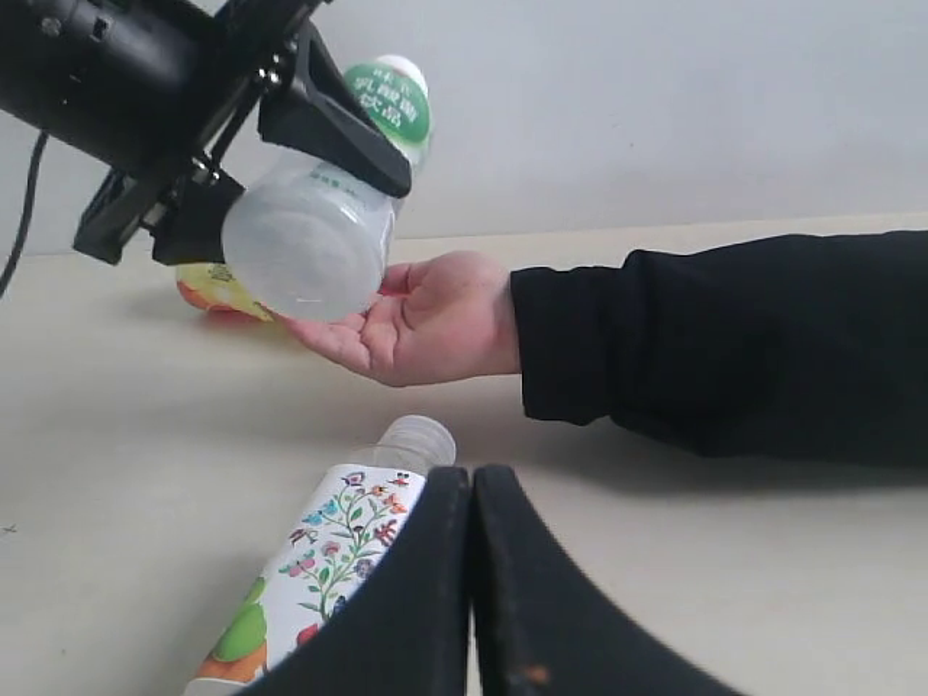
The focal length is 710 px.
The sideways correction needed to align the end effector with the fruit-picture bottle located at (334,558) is 5.0cm left.
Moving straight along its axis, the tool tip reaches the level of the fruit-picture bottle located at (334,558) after 13.0cm.
